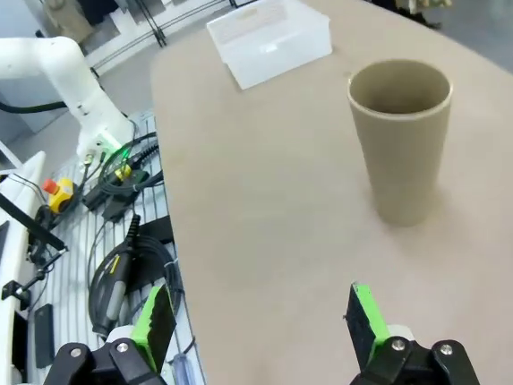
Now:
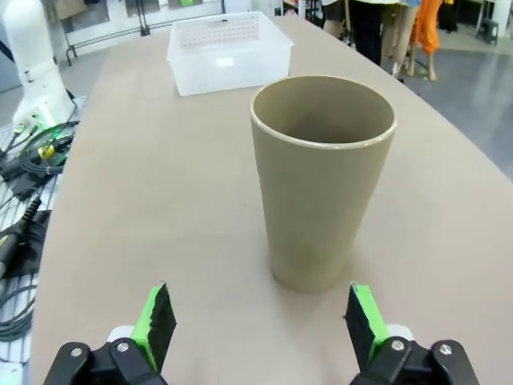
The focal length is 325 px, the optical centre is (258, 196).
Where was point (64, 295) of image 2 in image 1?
[212, 286]
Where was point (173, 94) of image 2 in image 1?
[234, 89]
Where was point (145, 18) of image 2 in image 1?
[154, 20]
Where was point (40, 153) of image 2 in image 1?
[119, 174]
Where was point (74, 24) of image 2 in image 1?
[87, 47]
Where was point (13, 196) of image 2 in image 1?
[107, 220]
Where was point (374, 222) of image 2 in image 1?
[446, 160]
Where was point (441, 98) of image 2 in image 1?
[462, 21]
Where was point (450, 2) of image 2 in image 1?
out of view
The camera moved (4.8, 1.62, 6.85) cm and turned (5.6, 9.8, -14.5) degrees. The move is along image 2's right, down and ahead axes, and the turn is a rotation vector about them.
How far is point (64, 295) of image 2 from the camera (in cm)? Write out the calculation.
Match in image 1: (212, 286)
Lens distortion: too large to triangulate
Depth: about 26.6 cm
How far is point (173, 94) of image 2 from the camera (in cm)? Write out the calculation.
Match in image 1: (234, 89)
Lens distortion: too large to triangulate
Depth: about 54.1 cm
